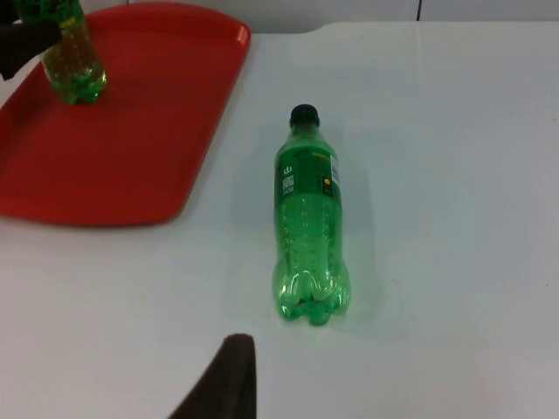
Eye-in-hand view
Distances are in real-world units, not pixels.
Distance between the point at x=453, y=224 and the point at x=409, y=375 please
15.8 centimetres
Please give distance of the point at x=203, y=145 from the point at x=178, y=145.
2.9 centimetres
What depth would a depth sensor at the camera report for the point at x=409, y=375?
40.3 centimetres
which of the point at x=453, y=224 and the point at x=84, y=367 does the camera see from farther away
the point at x=453, y=224
